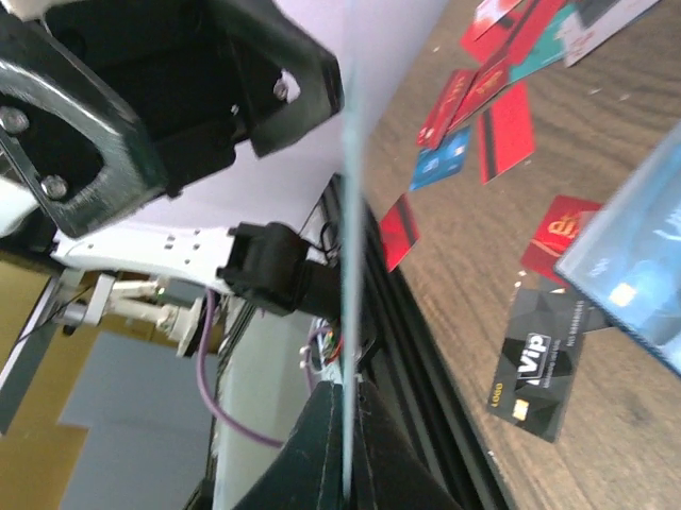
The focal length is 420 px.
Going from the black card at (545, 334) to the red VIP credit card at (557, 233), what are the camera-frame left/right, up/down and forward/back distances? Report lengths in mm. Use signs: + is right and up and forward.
[17, 63, 18]
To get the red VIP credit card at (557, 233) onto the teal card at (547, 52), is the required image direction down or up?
up
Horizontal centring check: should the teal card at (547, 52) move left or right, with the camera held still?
left
